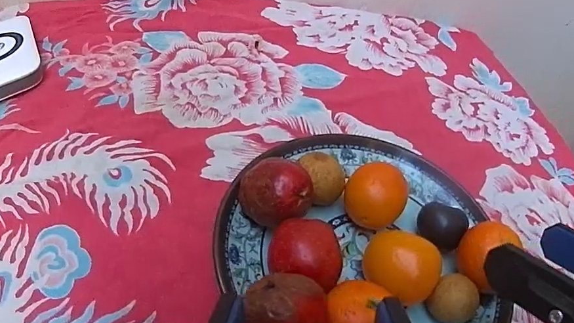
Query: A vertical partition drawn in the image halfway between the wrinkled brown-red fruit at pixel <274, 194> and the small tan round fruit at pixel <452, 301> splits the picture in two. Which part holds the small tan round fruit at pixel <452, 301>: right or left?
Result: right
Query: Starting a slow downward pan at the top of the picture, which would a viewer see before the other: the wrinkled brown-red fruit at pixel <274, 194> or the small tan round fruit at pixel <452, 301>?
Result: the wrinkled brown-red fruit
Query: With the camera turned upside down around its lens axis, which side of the small tan round fruit at pixel <452, 301> would the wrinkled brown-red fruit at pixel <274, 194> be on, left or right?
Result: right
